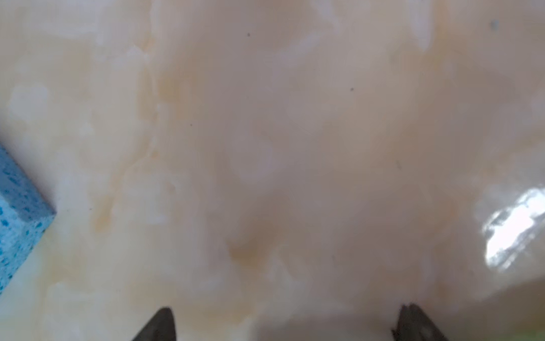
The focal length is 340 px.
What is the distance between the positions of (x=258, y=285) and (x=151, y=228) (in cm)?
4.2

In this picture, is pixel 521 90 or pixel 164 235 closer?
pixel 521 90

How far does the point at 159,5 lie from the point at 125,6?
0.01 m

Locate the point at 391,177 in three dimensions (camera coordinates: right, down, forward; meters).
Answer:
(0.034, 0.002, 0.096)

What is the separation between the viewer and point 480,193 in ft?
0.29

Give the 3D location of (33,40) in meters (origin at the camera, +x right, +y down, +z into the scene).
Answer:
(-0.088, -0.046, 0.125)

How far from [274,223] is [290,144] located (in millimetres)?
24

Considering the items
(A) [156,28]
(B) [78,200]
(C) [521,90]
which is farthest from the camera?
(B) [78,200]

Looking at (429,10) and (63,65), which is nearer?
(429,10)

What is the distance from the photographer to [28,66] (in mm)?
128

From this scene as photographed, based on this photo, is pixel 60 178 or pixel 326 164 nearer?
pixel 326 164

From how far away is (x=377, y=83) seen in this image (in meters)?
0.09

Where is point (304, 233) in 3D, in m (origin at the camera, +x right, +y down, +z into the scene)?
(0.010, 0.017, 0.106)

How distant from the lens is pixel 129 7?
112 mm

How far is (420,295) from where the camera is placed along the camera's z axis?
9.9 cm

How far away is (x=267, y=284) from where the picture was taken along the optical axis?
0.371 feet

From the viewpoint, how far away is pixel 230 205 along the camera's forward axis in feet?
0.37

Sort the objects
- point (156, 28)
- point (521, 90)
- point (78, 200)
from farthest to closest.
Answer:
point (78, 200) > point (156, 28) > point (521, 90)

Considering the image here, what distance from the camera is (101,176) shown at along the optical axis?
0.13 meters

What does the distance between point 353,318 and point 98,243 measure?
0.09 m

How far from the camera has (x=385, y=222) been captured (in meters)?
0.10
